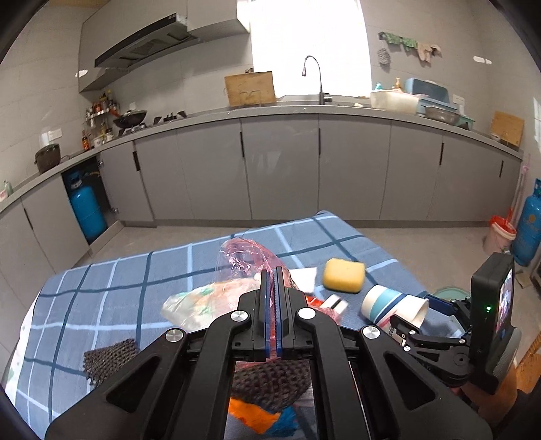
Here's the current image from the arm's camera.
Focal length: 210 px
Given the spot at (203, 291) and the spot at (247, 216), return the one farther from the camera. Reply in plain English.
I'd go with the spot at (247, 216).
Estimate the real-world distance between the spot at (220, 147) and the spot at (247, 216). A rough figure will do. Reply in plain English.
48 centimetres or so.
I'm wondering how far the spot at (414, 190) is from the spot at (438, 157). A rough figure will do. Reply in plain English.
Close to 29 centimetres.
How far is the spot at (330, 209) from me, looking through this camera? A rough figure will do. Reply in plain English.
Roughly 126 centimetres.
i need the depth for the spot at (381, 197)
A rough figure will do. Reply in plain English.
116 centimetres.
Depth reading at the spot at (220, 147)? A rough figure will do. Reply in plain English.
Approximately 114 centimetres.
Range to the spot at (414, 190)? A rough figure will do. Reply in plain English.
Close to 109 centimetres.
